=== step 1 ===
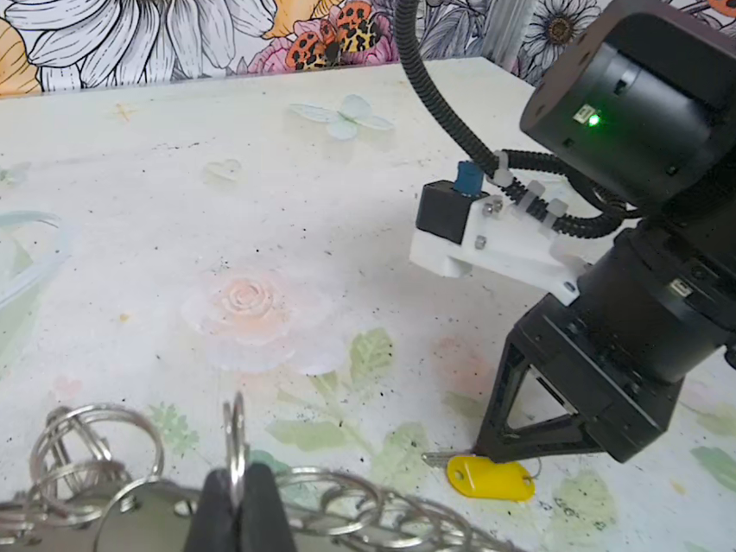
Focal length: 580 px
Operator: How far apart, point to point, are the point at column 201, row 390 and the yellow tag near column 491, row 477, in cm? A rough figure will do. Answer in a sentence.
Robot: That's roughly 17 cm.
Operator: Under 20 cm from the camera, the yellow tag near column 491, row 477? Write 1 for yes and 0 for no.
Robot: 0
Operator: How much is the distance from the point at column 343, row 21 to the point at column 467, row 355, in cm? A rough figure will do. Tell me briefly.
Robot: ~50 cm
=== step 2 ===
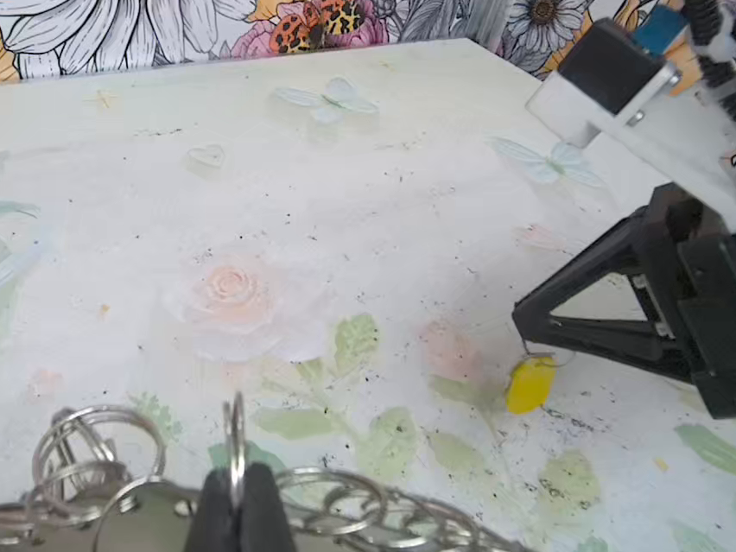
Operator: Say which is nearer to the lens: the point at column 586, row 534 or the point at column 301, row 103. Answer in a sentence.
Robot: It looks like the point at column 586, row 534 is nearer.
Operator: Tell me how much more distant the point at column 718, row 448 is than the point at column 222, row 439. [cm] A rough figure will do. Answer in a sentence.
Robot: Depth difference is 11 cm.
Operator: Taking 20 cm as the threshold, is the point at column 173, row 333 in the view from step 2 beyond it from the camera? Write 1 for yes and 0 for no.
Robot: 1
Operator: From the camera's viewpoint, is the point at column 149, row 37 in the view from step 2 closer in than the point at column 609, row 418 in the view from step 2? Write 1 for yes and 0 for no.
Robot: 0
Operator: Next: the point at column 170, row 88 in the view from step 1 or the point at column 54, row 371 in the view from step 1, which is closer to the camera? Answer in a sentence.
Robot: I'd say the point at column 54, row 371 in the view from step 1.
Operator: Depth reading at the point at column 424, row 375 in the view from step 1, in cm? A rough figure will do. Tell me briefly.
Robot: Around 42 cm.
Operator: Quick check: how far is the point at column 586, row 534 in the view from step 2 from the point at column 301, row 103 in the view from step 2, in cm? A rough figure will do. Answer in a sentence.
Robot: I'd say 44 cm.
